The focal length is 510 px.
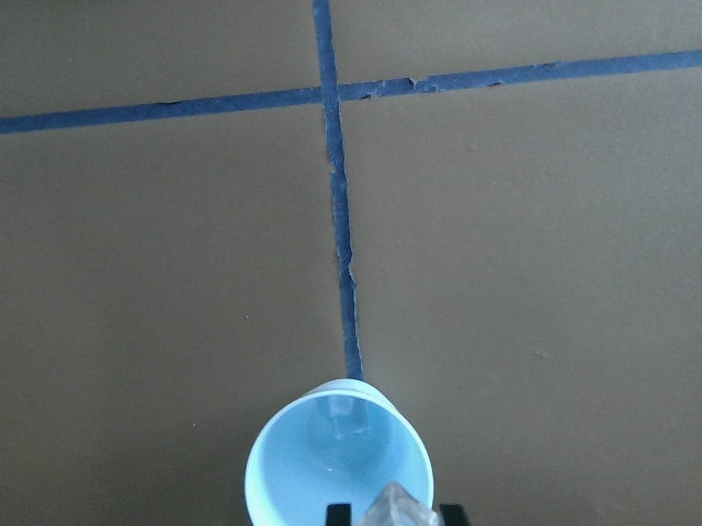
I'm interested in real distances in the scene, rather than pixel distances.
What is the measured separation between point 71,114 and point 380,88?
0.18m

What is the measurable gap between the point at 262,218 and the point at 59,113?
13.9cm

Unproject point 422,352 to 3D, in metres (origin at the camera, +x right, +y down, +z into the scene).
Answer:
(0.041, 0.053, 0.293)

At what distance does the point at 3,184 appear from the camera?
0.30 meters

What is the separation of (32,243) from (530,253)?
294 millimetres

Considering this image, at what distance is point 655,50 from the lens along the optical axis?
0.30 m

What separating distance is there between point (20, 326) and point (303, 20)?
0.813ft

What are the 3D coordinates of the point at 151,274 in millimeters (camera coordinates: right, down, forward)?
(-118, 8, 299)

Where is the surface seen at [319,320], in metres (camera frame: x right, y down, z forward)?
(-0.019, 0.035, 0.296)

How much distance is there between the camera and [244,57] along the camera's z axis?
0.30m

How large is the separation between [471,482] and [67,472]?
235 mm

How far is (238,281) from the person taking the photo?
29.8 centimetres

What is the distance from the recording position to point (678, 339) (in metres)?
0.29

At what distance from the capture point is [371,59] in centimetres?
30.0

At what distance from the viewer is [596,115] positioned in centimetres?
29.6

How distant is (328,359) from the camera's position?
29.5 cm

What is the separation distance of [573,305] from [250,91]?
22.6 centimetres

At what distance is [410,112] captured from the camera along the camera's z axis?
29.9 cm
